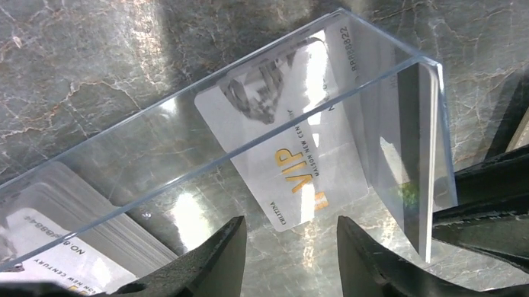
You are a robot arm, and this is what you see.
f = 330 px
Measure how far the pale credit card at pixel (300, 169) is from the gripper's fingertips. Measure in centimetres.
That's about 3.1 cm.
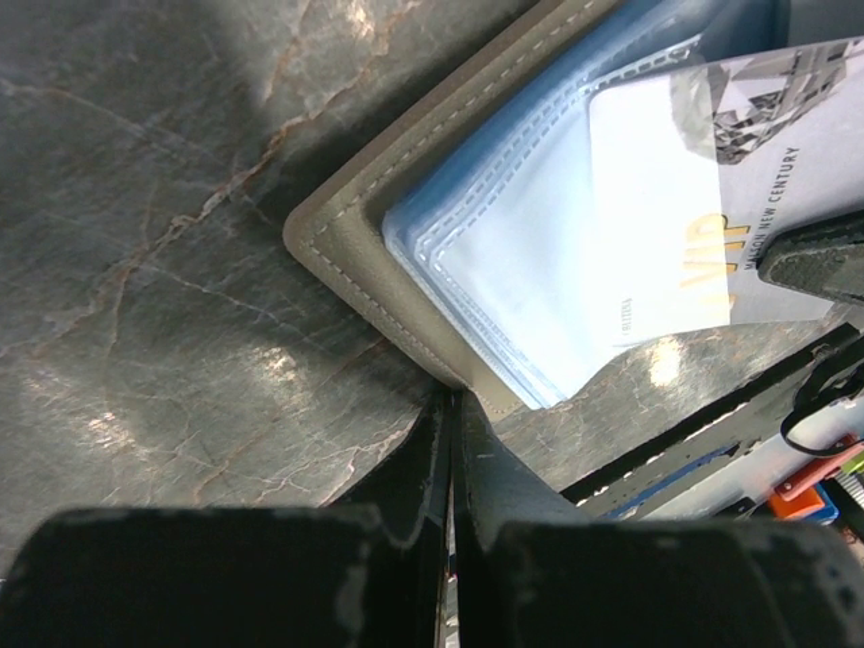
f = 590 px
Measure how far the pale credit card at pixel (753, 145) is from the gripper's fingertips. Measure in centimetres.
That's about 8.8 cm.
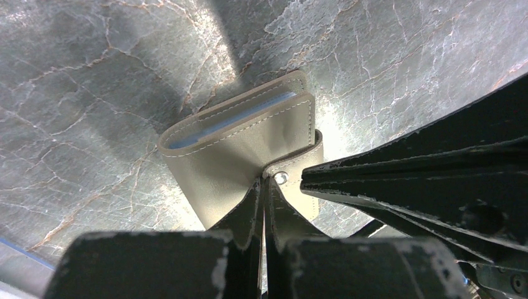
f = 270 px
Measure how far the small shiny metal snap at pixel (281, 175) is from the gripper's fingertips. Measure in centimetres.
That's about 1.0 cm.
